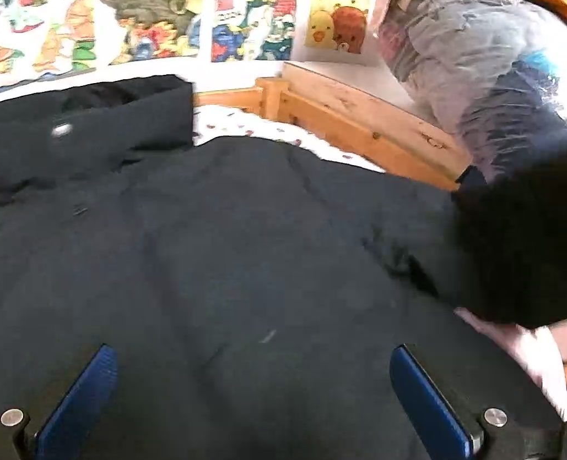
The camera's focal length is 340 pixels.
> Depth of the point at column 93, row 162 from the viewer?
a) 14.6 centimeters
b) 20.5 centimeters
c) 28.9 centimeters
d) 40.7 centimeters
c)
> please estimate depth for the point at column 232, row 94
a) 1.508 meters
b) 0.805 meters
b)
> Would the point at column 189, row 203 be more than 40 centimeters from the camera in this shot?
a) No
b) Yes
a)
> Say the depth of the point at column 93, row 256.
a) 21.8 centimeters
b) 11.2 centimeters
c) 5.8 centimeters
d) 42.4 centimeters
a)
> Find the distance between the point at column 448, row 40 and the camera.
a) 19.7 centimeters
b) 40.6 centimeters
b)
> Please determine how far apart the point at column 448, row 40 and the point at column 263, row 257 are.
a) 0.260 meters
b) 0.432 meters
b)
